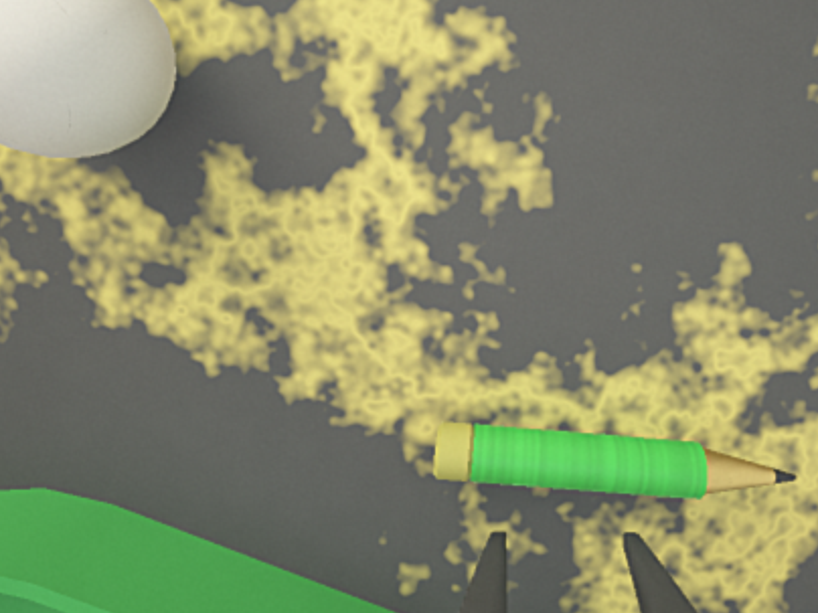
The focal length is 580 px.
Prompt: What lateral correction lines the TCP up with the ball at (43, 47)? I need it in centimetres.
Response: 9.0 centimetres to the left

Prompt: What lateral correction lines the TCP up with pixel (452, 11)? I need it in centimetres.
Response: 2.6 centimetres to the left

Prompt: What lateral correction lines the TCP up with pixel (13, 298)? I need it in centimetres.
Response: 13.3 centimetres to the left

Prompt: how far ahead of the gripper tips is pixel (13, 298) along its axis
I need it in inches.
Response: 0.3 inches

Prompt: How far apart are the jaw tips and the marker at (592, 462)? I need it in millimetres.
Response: 23 millimetres

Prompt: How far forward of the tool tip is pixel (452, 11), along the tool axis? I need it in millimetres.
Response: 11 millimetres

